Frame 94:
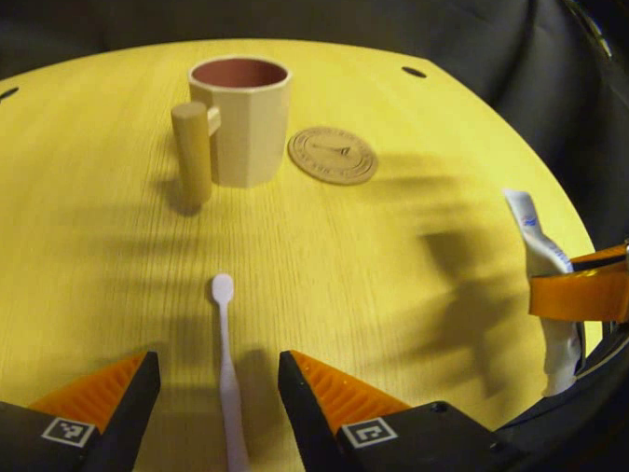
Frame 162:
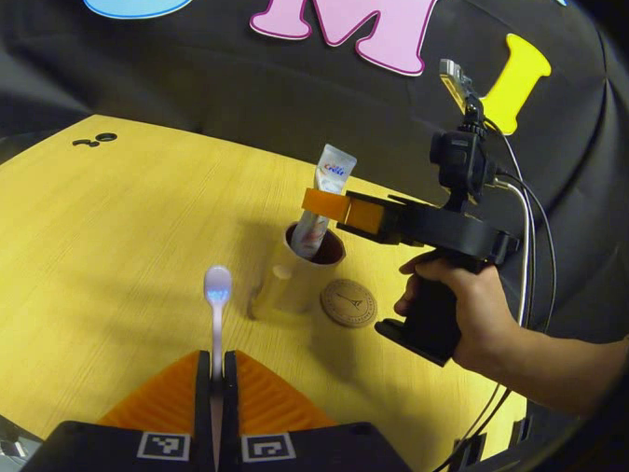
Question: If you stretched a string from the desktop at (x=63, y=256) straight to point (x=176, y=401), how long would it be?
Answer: About 33.5cm

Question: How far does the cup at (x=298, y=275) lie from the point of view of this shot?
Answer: About 31.4cm

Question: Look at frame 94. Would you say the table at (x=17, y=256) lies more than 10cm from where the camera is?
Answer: Yep

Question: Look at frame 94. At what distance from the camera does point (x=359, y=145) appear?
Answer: About 29.3cm

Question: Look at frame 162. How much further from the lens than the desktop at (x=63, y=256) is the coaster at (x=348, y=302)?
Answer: About 12.5cm

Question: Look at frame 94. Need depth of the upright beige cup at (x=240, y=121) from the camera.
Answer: About 18.2cm

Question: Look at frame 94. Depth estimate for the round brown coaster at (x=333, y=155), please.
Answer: About 27.1cm

